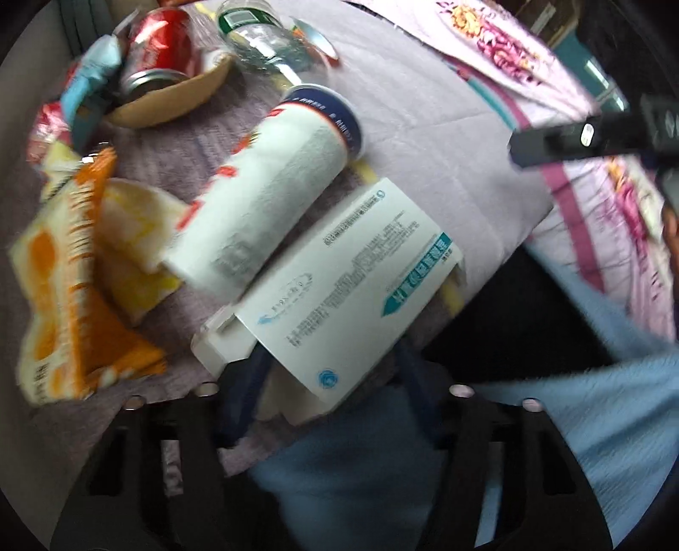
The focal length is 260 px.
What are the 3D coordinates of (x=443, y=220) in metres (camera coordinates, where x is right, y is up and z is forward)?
(0.076, 0.039, 0.165)

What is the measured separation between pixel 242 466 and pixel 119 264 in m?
0.12

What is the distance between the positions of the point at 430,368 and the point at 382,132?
0.555 feet

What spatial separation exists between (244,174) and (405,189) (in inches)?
4.32

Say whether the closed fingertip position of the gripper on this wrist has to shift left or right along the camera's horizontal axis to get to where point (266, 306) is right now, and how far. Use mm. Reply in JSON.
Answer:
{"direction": "left", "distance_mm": 26}

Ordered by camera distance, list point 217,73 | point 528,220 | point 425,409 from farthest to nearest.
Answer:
point 528,220 > point 217,73 > point 425,409

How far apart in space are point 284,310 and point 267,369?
2.5 centimetres

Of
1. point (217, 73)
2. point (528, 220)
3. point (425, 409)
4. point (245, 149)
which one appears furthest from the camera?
point (528, 220)

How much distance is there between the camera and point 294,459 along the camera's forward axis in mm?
115

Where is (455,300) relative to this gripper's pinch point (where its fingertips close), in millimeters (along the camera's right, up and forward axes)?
(78, 20, 21)

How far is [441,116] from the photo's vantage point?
0.20 meters

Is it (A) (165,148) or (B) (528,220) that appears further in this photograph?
(B) (528,220)

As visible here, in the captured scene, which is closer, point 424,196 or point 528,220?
point 424,196

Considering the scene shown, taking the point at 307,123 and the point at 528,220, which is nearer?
the point at 307,123

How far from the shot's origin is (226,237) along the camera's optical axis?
94 millimetres

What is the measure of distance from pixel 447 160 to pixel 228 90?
0.19 metres

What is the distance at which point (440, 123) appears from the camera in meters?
0.20

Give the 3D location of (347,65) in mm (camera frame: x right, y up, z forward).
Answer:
(15, 209, 197)

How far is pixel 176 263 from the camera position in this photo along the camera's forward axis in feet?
0.29

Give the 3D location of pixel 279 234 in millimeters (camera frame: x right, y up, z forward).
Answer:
(-23, 18, 111)

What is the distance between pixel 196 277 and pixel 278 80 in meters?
0.19

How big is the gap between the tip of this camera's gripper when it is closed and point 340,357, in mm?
30

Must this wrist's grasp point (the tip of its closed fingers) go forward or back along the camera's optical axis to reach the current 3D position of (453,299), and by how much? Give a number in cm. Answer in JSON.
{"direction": "forward", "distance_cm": 2.1}

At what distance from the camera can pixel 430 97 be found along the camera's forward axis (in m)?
0.21

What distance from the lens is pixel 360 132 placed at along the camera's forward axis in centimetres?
11.9

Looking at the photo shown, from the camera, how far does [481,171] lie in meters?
0.19

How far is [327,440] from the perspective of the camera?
4.66 inches
